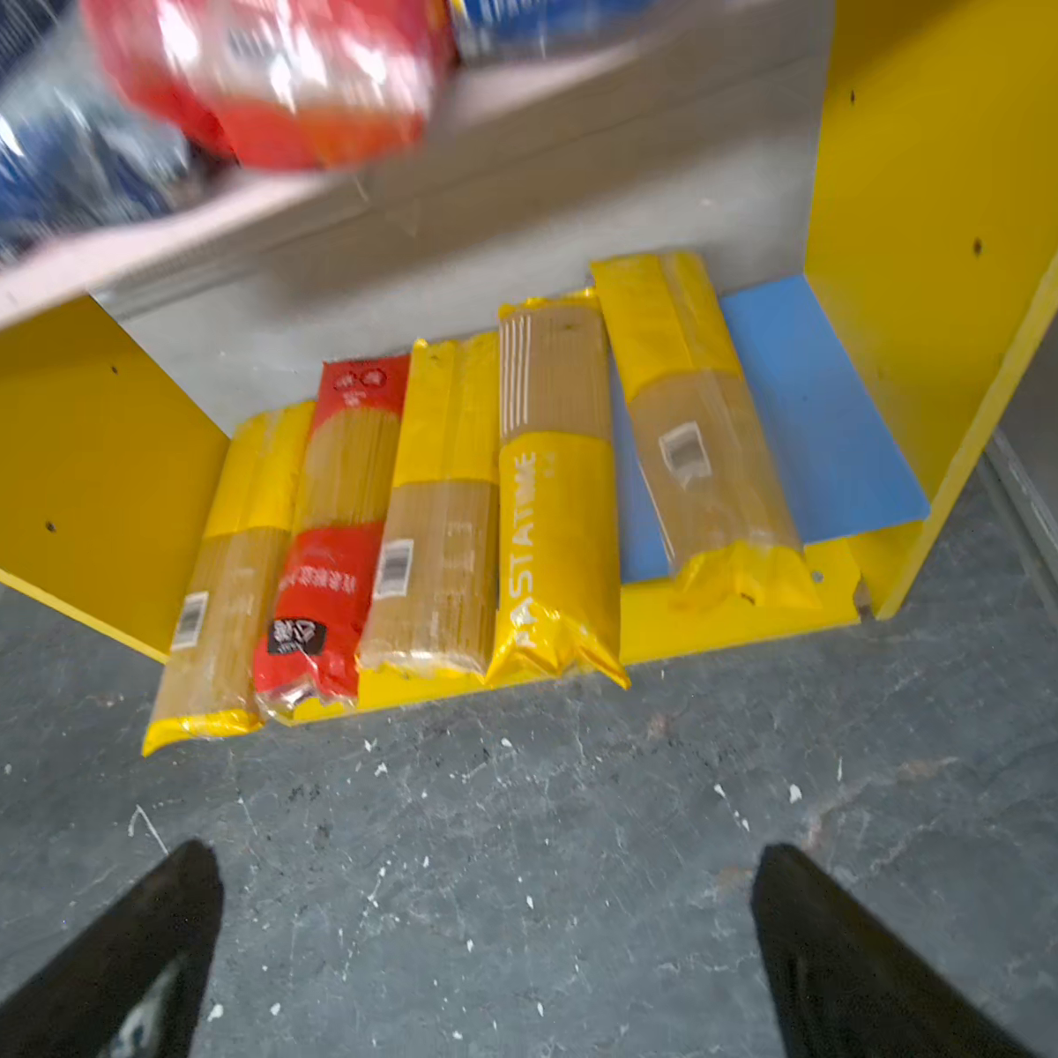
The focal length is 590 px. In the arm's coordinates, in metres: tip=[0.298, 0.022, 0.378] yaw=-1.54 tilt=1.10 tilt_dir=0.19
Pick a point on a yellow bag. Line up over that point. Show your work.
Yellow bag: pixel (558, 548)
Going straight down, the gripper lands at: (655, 945)
Error right in the picture ≈ -0.014 m
Error up in the picture ≈ 0.170 m
Picture right, in the arm's axes = (cos(yaw), sin(yaw)) = (cos(-1.54), sin(-1.54)) = (0.031, -1.000)
Picture up, in the arm's axes = (-sin(yaw), cos(yaw)) = (1.000, 0.031)
Move = error right * picture right + error up * picture up = -0.014 * (0.031, -1.000) + 0.170 * (1.000, 0.031) = (0.170, 0.019) m
Target = tip + move = (0.298, 0.022) + (0.170, 0.019) = (0.468, 0.041) m
Length of the move = sqrt(0.170^2 + 0.019^2) = 0.171 m
Lined up before the move (within 0.02 m)? 0.171 >= 0.02, so no
